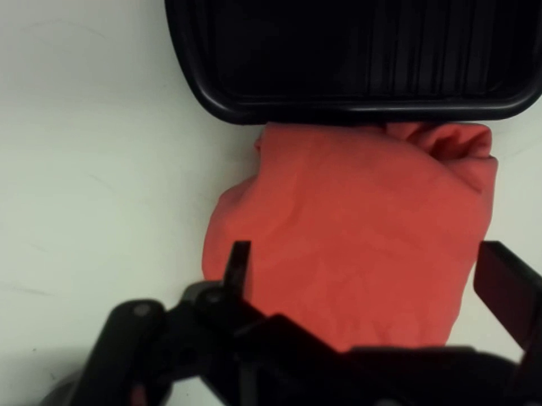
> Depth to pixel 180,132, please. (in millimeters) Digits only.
299
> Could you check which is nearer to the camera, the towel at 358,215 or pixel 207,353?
pixel 207,353
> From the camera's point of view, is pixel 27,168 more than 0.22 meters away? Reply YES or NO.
YES
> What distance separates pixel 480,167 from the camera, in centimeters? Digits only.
25.6
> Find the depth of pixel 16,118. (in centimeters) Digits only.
29.0
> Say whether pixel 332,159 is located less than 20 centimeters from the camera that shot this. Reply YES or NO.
NO
